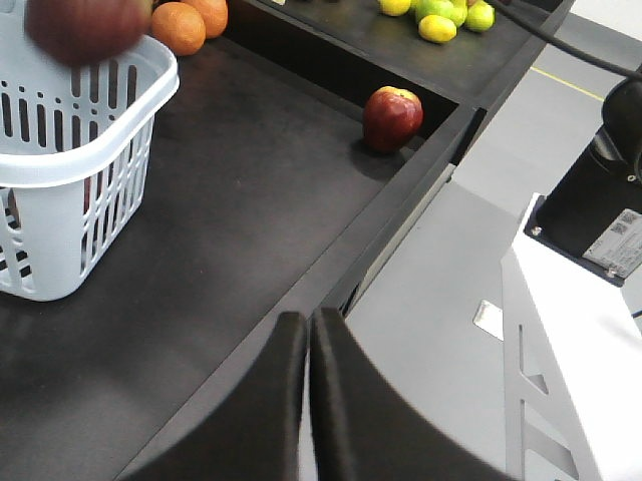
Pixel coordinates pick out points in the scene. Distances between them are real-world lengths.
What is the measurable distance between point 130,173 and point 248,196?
16.3 cm

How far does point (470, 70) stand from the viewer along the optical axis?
1.005 m

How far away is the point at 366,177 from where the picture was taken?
63.3 cm

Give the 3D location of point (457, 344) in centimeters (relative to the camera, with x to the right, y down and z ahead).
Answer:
(42.4, 37.3, 148.7)

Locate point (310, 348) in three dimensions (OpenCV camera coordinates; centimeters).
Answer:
(-0.1, 2.7, 10.2)

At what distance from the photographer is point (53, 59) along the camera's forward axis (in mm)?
428

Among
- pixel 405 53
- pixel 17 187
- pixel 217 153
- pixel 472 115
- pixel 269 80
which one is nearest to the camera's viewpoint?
pixel 17 187

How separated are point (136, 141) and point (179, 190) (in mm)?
142

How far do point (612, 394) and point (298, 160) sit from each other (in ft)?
1.352

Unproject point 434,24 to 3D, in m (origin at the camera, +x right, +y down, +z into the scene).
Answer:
(0.253, -0.419, 1.064)

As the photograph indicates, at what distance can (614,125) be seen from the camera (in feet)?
1.348

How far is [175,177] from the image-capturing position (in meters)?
0.545

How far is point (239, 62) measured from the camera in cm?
79.4

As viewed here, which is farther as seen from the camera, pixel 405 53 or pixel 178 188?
pixel 405 53

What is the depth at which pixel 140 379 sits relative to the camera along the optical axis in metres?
0.363

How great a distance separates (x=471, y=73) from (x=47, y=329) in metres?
0.891

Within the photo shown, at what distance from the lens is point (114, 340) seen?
1.250 feet

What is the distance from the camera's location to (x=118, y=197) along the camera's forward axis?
1.336ft

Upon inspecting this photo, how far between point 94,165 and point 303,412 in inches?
9.80

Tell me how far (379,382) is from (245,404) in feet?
0.075

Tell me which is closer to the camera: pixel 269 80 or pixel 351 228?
pixel 351 228

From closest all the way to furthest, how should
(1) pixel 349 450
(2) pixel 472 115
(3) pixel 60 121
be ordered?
1. (1) pixel 349 450
2. (3) pixel 60 121
3. (2) pixel 472 115

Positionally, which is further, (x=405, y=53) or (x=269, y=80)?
(x=405, y=53)
